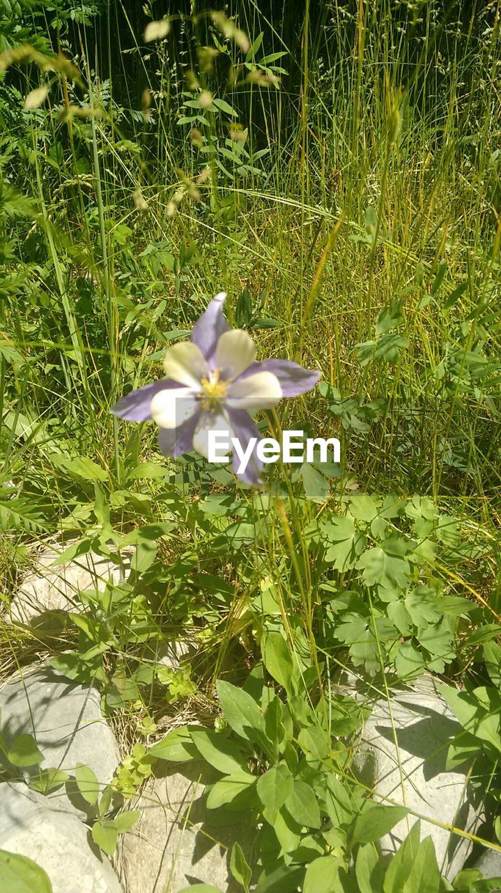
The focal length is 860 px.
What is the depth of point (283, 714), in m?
0.435
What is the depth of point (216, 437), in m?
0.305
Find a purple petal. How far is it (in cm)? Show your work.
Location: (286, 375)
Edges: (248, 366), (315, 383)
Apparent size = sqrt((315 - 248)^2 + (383 - 366)^2) = 69 px
Real size ≈ 2.5 cm
Depth = focal length * real size / apparent size = 860 * 2.5 / 69 = 31.2 cm
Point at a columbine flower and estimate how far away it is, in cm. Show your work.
Location: (213, 388)
Edges: (127, 421), (318, 372)
Apparent size = sqrt((318 - 127)^2 + (421 - 372)^2) = 197 px
Real size ≈ 7.0 cm
Depth = focal length * real size / apparent size = 860 * 7.0 / 197 = 30.6 cm
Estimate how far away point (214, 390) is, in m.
0.304
